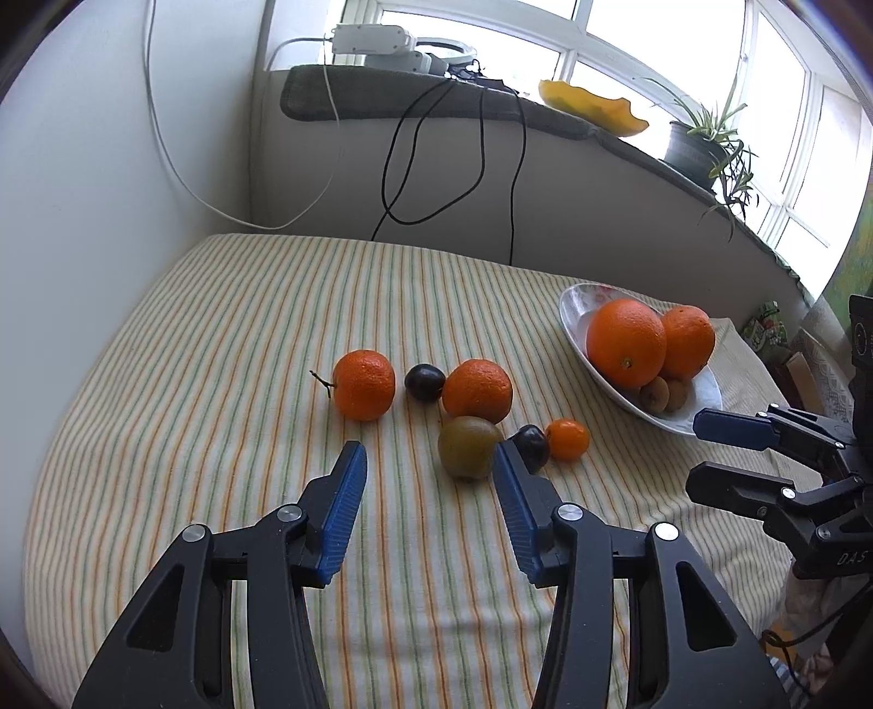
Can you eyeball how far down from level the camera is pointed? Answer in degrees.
42°.

